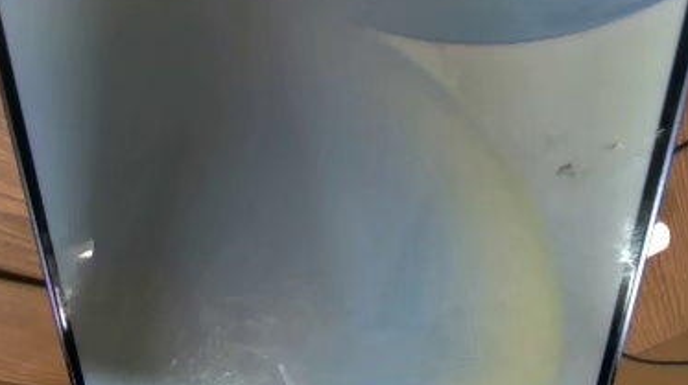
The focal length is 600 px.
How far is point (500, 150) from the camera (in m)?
0.068
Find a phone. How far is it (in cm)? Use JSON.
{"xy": [344, 78], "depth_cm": 6.6}
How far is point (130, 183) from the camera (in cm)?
7.3
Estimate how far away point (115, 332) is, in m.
0.082
